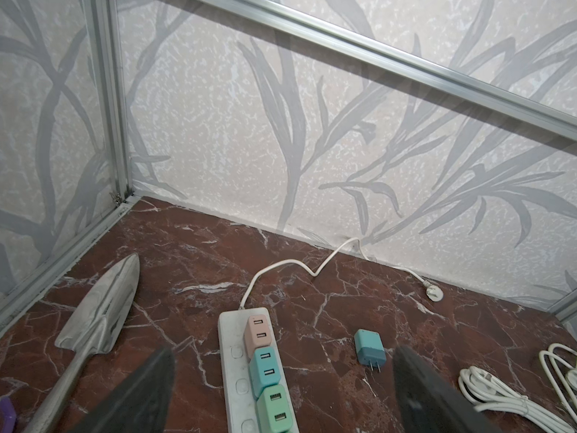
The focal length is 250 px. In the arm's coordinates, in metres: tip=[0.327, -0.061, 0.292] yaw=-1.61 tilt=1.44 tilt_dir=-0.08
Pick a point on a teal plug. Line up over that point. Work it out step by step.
Teal plug: at (371, 354)
Spot straight below the gripper: below the picture
Gap right in the picture ≈ 0.226 m
Gap up in the picture ≈ 0.165 m
Picture right, in the arm's axes = (cos(yaw), sin(yaw)) = (cos(-1.61), sin(-1.61)) = (-0.039, -0.999)
Picture up, in the arm's axes = (-sin(yaw), cos(yaw)) = (0.999, -0.039)
Move = gap right × picture right + gap up × picture up = 0.226 × (-0.039, -0.999) + 0.165 × (0.999, -0.039) = (0.156, -0.232) m
Target = tip + move = (0.327, -0.061) + (0.156, -0.232) = (0.483, -0.293) m
Length of the move = √(0.156² + (-0.232)²) = 0.280 m
Lined up before the move (within 0.02 m)? 0.280 ≥ 0.02, so no
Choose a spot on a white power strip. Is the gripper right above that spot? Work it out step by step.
White power strip: at (241, 415)
Spot straight below the gripper: below the picture
Gap right in the picture ≈ 0.024 m
Gap up in the picture ≈ 0.066 m
Picture right, in the arm's axes = (cos(yaw), sin(yaw)) = (cos(-1.61), sin(-1.61)) = (-0.039, -0.999)
Picture up, in the arm's axes = (-sin(yaw), cos(yaw)) = (0.999, -0.039)
Move = gap right × picture right + gap up × picture up = 0.024 × (-0.039, -0.999) + 0.066 × (0.999, -0.039) = (0.065, -0.027) m
Target = tip + move = (0.327, -0.061) + (0.065, -0.027) = (0.392, -0.088) m
Length of the move = √(0.065² + (-0.027)²) = 0.070 m
Lined up (within 0.02 m)? 0.070 ≥ 0.02, so no
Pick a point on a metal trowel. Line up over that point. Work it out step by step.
Metal trowel: at (90, 333)
Spot straight below the gripper: below the picture
Gap right in the picture ≈ -0.185 m
Gap up in the picture ≈ 0.137 m
Picture right, in the arm's axes = (cos(yaw), sin(yaw)) = (cos(-1.61), sin(-1.61)) = (-0.039, -0.999)
Picture up, in the arm's axes = (-sin(yaw), cos(yaw)) = (0.999, -0.039)
Move = gap right × picture right + gap up × picture up = -0.185 × (-0.039, -0.999) + 0.137 × (0.999, -0.039) = (0.144, 0.179) m
Target = tip + move = (0.327, -0.061) + (0.144, 0.179) = (0.471, 0.118) m
Length of the move = √(0.144² + 0.179²) = 0.230 m
Lined up before the move (within 0.02 m)? 0.230 ≥ 0.02, so no
